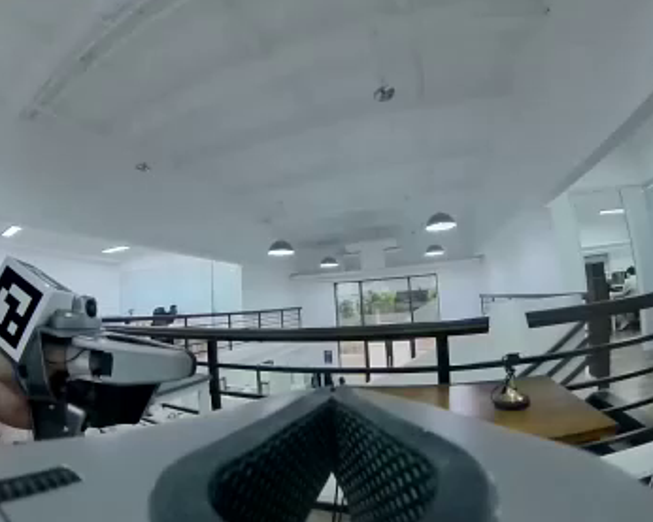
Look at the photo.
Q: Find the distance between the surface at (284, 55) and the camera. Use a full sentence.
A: The surface at (284, 55) is at a depth of 265.8 centimeters.
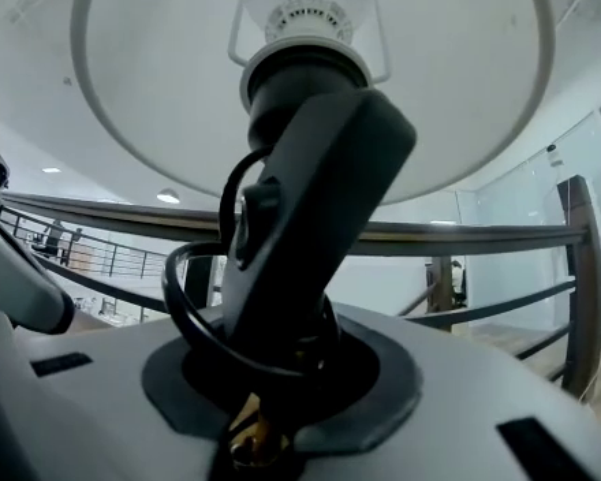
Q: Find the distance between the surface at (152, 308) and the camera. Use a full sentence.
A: The surface at (152, 308) is at a depth of 45.3 centimeters.
